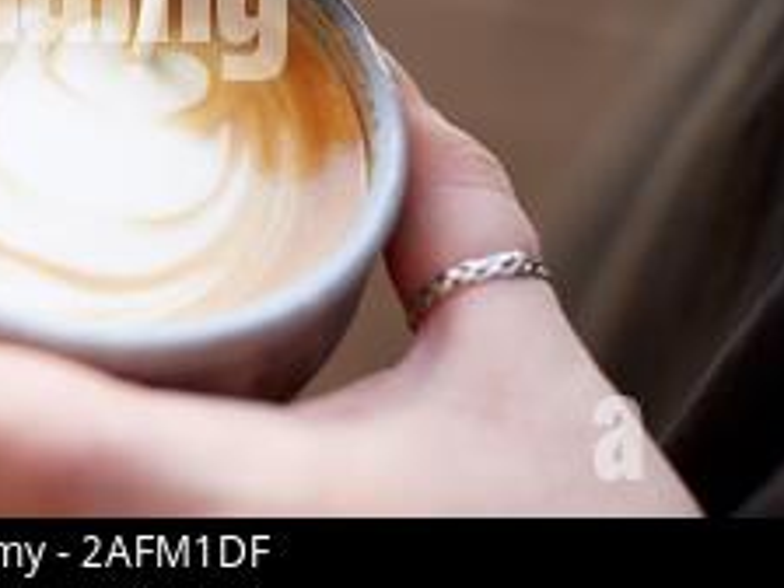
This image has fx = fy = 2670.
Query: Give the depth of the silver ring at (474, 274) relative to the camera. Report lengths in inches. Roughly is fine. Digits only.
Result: 16
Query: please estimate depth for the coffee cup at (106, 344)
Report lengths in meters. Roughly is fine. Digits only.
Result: 0.37
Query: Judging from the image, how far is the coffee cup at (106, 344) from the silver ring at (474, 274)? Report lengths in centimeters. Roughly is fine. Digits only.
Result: 6
